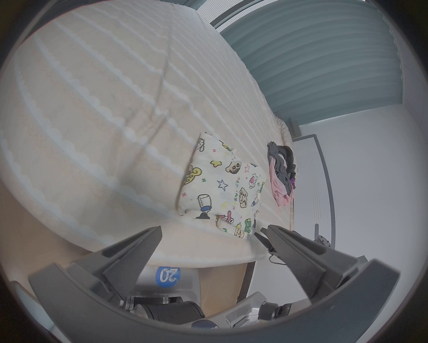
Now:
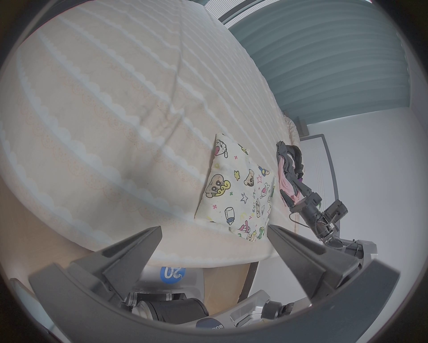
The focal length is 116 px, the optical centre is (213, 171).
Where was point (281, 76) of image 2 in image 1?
[272, 78]
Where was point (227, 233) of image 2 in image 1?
[215, 231]
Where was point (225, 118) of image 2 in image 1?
[211, 118]
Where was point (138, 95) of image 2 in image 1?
[125, 97]
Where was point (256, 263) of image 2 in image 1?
[253, 264]
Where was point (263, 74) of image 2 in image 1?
[255, 77]
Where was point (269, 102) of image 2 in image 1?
[259, 104]
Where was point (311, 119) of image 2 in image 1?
[303, 120]
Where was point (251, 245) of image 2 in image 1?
[242, 245]
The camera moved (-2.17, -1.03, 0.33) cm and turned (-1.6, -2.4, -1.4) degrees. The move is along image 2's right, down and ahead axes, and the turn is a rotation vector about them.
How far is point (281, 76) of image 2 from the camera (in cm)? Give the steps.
In image 1: (272, 78)
Lens distortion: too large to triangulate
Depth by eye ~ 101.1 cm
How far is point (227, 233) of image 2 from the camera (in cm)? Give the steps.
In image 1: (215, 231)
Lens distortion: too large to triangulate
Depth by eye ~ 25.0 cm
